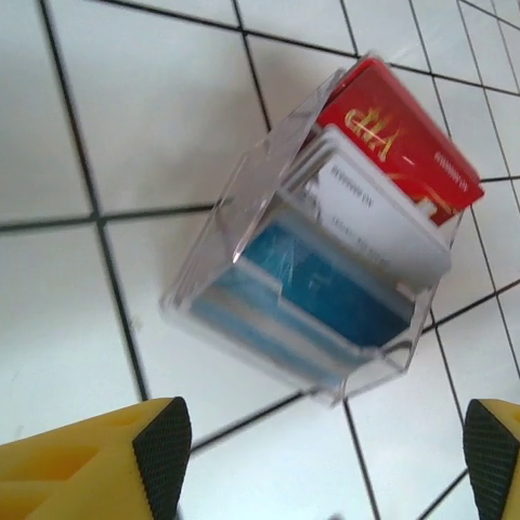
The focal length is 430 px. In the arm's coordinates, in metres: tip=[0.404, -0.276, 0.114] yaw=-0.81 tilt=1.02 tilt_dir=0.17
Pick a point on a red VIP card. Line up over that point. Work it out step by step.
Red VIP card: at (377, 113)
Where the gripper would land: (150, 412)
Gap right in the picture ≈ 0.057 m
Gap up in the picture ≈ 0.125 m
Picture right, in the arm's axes = (cos(yaw), sin(yaw)) = (cos(-0.81), sin(-0.81)) = (0.689, -0.724)
Picture up, in the arm's axes = (-sin(yaw), cos(yaw)) = (0.724, 0.689)
Move = gap right × picture right + gap up × picture up = 0.057 × (0.689, -0.724) + 0.125 × (0.724, 0.689) = (0.130, 0.045) m
New position = tip + move = (0.404, -0.276) + (0.130, 0.045) = (0.534, -0.231) m
Distance to move = √(0.130² + 0.045²) = 0.138 m
Already lined up (within 0.02 m)? 0.138 ≥ 0.02, so no
